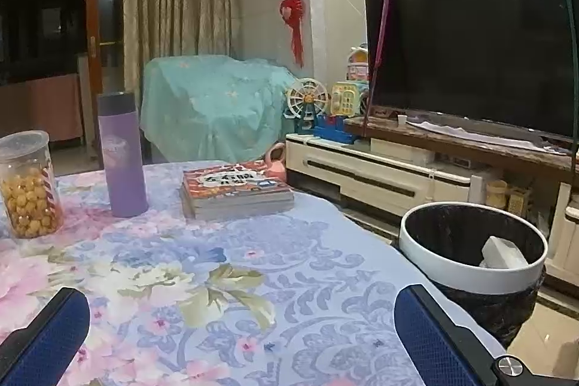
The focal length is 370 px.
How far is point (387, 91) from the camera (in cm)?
164.2
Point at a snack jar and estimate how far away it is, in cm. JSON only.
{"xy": [26, 185], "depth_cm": 48.4}
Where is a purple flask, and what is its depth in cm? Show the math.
Location: (121, 155)
Endpoints: (102, 157), (141, 152)
Size in pixels = √((141 - 102)² + (157 - 152)²) = 39 px
Actual size ≈ 6.2 cm
Depth = focal length · actual size / size in pixels = 370 · 6.2 / 39 = 58.8 cm
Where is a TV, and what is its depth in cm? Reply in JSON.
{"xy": [491, 46], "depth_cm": 115.6}
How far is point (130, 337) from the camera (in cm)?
29.8
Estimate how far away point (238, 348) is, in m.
0.283
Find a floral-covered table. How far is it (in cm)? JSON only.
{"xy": [197, 329], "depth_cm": 30.7}
